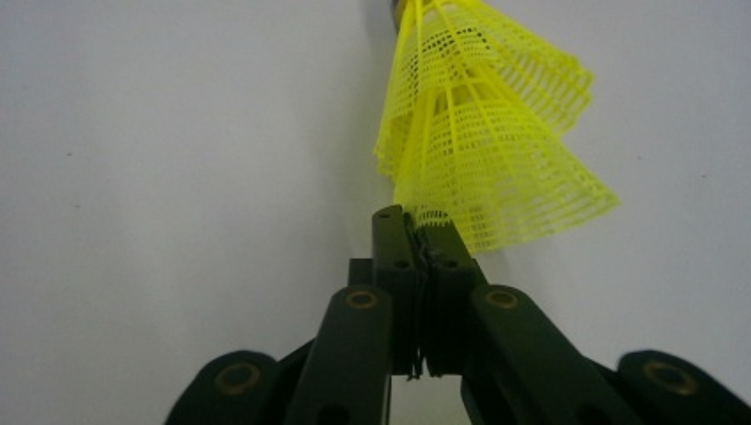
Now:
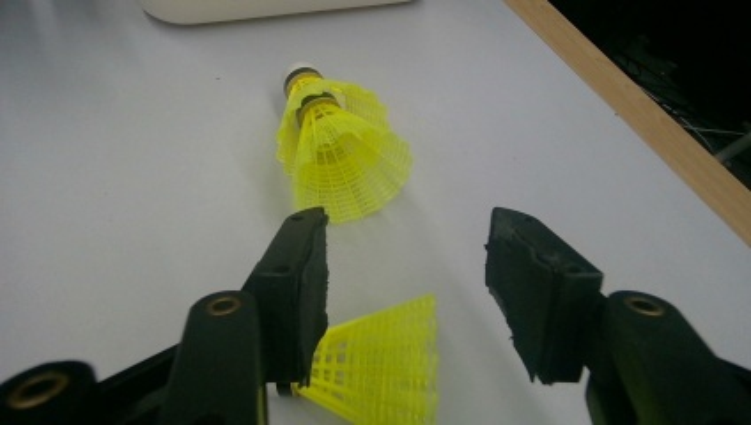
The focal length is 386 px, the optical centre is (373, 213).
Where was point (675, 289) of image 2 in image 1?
out of view
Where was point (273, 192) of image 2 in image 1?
[345, 187]
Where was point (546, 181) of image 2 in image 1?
[738, 225]
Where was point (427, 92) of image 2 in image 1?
[606, 34]
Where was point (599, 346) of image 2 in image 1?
on the gripper
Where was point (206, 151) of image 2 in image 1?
[243, 91]
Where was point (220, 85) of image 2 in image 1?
out of view
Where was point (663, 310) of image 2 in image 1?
on the gripper
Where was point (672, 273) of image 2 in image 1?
out of view
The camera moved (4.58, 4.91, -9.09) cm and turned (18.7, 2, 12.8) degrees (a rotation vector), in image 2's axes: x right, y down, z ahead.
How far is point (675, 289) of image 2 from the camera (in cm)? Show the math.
Match in image 1: out of view, so can't triangulate
Depth by eye ~ 24.4 cm
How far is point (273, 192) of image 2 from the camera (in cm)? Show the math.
Match in image 1: (345, 187)
Lens distortion: small
Without the rotation = (345, 187) rotated by (-18.7, -2, -12.8) degrees = (339, 323)
Disparity in y = 323 - 192 = 131 px
Pixels from centre = 323 - 213 = 110 px
Depth = (focal length * move down - pixels from centre * move ahead) / disparity = (386 * 4.91 - 110 * (-9.09)) / 131 = (1895.26 - (-999.9)) / 131 = 2895.16 / 131 = 22.1 cm
